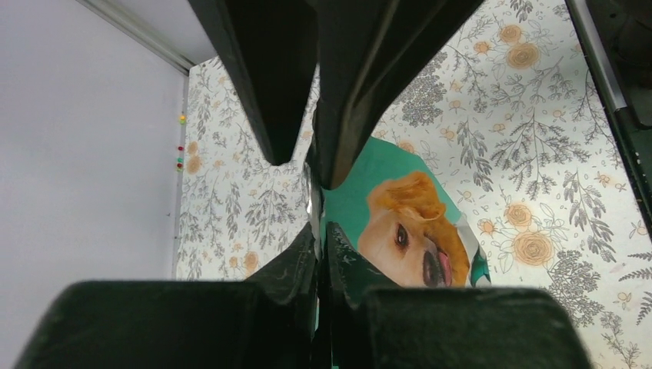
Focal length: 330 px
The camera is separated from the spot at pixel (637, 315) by 34 cm.
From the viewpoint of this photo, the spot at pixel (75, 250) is 51 cm away.
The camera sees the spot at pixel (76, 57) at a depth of 57 cm.
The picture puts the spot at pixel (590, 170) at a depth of 38 cm.
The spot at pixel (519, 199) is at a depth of 41 cm.
